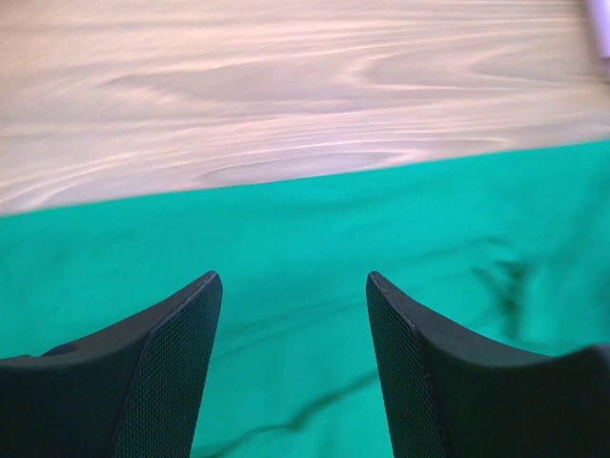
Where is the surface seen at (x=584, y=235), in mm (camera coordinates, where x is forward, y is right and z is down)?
(334, 251, 1)

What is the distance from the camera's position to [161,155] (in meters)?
0.251

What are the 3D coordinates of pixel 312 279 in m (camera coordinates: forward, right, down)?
(0.262, 0.003, 0.032)

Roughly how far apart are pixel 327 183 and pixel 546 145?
0.763 feet

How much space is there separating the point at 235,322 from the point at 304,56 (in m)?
0.209

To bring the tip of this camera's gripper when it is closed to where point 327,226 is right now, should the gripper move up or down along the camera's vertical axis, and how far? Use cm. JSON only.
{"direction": "up", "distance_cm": 2.4}

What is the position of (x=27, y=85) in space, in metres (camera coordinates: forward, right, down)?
(0.234, -0.178, -0.094)

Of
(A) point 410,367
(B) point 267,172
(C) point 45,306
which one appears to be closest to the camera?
(A) point 410,367

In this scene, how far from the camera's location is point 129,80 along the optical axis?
0.828 feet

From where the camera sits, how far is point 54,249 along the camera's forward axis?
22.2 centimetres

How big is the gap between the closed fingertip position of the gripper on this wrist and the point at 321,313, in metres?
0.118

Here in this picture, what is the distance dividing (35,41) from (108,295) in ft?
0.563

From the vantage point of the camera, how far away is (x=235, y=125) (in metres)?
0.269

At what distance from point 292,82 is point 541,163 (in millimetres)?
243

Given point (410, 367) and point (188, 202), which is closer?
point (410, 367)

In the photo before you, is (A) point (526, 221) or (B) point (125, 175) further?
(A) point (526, 221)

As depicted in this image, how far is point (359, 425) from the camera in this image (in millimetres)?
257

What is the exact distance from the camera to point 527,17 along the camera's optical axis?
376 millimetres

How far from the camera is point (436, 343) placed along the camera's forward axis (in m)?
0.077

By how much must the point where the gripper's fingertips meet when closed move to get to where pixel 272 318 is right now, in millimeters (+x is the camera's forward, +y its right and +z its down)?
(101, -17, 38)

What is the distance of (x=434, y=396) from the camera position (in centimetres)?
7.0

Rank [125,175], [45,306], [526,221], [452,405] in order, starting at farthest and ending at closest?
[526,221] > [125,175] > [45,306] > [452,405]

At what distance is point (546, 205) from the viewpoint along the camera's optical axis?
33.3cm

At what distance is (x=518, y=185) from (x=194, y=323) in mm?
319

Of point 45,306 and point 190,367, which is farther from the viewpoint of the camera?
point 45,306

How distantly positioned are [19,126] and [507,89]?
0.396 m

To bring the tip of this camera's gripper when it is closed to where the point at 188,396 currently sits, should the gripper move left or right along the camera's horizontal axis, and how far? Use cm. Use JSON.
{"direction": "left", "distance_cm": 2.8}
